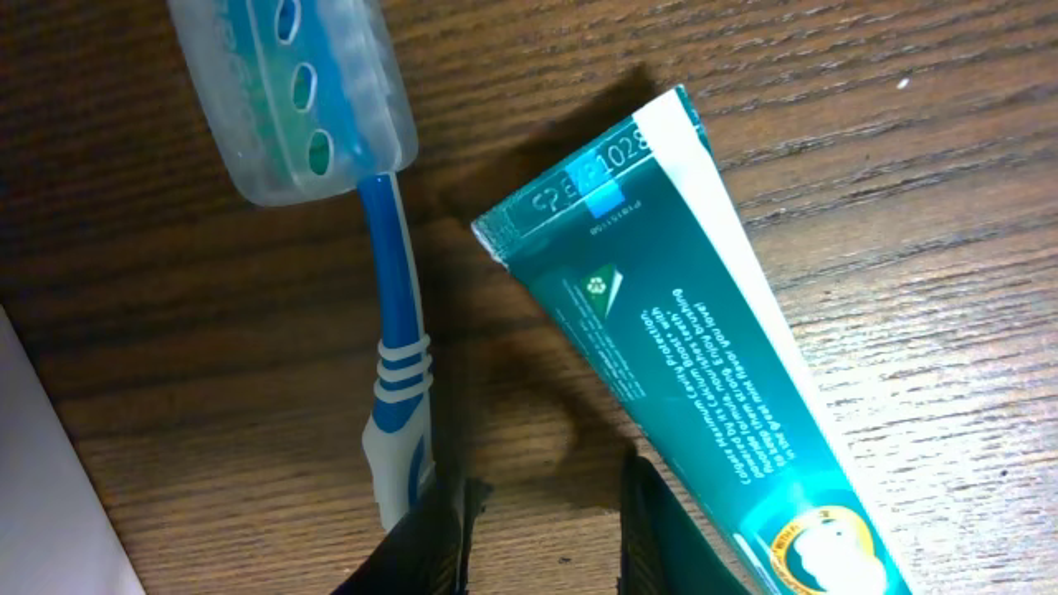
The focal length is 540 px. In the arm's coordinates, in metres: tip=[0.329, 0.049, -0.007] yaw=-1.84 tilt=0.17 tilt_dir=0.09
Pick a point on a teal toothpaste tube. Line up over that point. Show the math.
Teal toothpaste tube: pixel (619, 237)
Spot straight below the gripper: (524, 477)
Gap right in the image ~ 0.013 m
Gap up in the image ~ 0.047 m
Image right, in the arm's axes = (cos(yaw), sin(yaw)) = (cos(-1.84), sin(-1.84)) = (-0.266, -0.964)
Image up, in the arm's axes = (-sin(yaw), cos(yaw)) = (0.964, -0.266)
Move = gap right * image right + gap up * image up = 0.013 * (-0.266, -0.964) + 0.047 * (0.964, -0.266) = (0.042, -0.025) m
Target = tip + move = (0.329, 0.049) + (0.042, -0.025) = (0.371, 0.024) m
Length of the move = sqrt(0.042**2 + (-0.025)**2) = 0.049 m
Lined up to begin with (within 0.02 m)? 0.049 >= 0.02, so no
